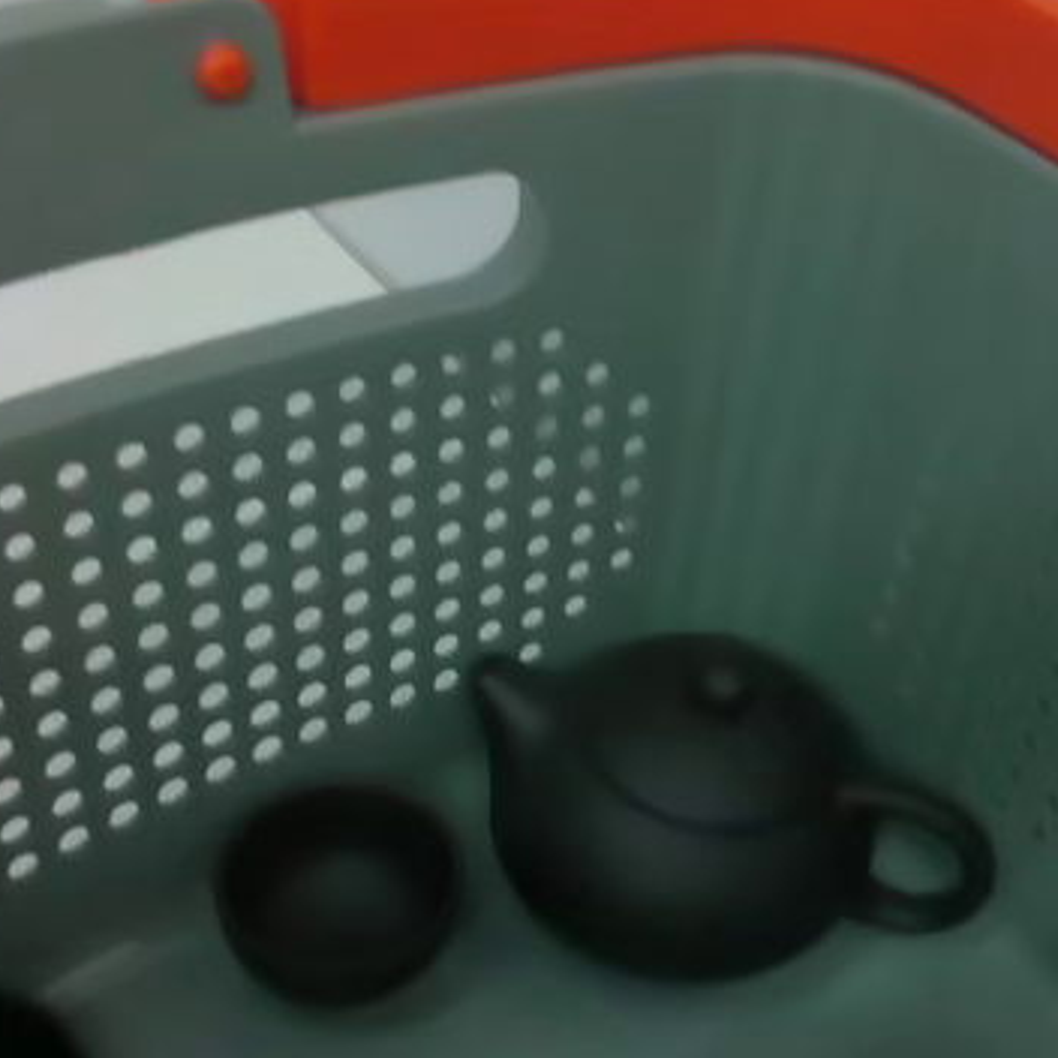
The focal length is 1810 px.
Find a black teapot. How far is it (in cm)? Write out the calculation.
Location: (686, 807)
Opposite edges: (495, 829), (904, 781)
Apparent span = √((904 - 495)² + (829 - 781)²) = 412 px
Physical span ≈ 8.6 cm
Distance = focal length × physical span / apparent span = 1810 × 8.6 / 412 = 37.8 cm
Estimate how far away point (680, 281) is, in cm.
35.2
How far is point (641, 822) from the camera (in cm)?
35.9
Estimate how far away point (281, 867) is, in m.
0.37
